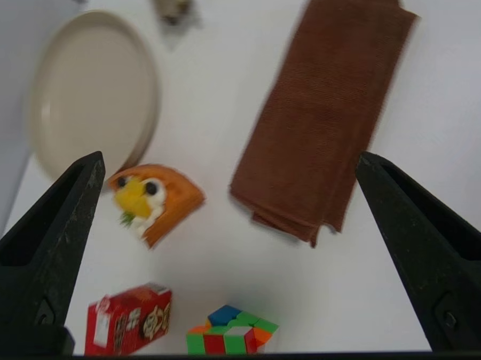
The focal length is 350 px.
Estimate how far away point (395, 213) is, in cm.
9.5
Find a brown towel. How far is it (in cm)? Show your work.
Position in the image: (293, 176)
Edges: (272, 90), (374, 126)
Span in pixels = √((374 - 272)² + (126 - 90)²) = 108 px
True span ≈ 8.3 cm
Distance from the camera = focal length · true span / span in pixels = 350 · 8.3 / 108 = 26.9 cm
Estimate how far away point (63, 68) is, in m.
0.47
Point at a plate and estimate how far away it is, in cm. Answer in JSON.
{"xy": [92, 113], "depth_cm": 44.6}
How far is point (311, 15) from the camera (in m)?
0.27
